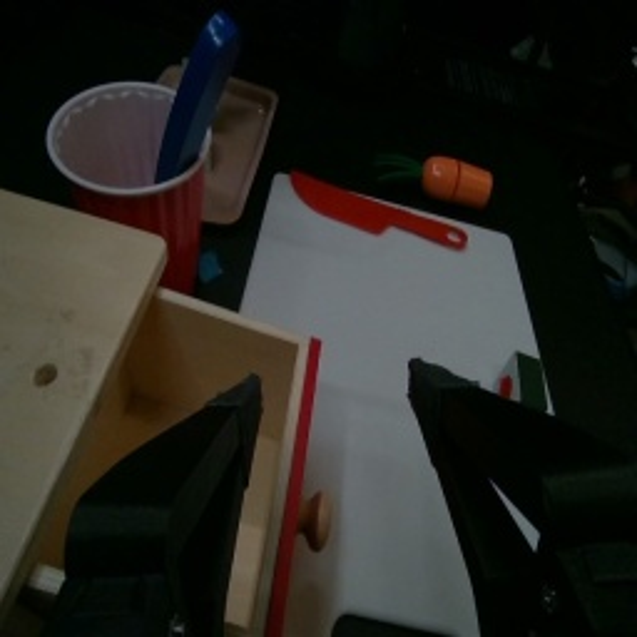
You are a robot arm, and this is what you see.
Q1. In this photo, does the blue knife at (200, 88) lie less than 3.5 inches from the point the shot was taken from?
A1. No.

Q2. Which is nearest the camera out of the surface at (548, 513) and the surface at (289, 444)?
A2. The surface at (548, 513).

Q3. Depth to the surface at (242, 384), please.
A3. About 5.1 inches.

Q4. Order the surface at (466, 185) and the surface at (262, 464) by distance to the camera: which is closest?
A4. The surface at (262, 464).

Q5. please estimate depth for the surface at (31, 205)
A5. About 7.6 inches.

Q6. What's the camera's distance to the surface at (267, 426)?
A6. About 9.7 inches.

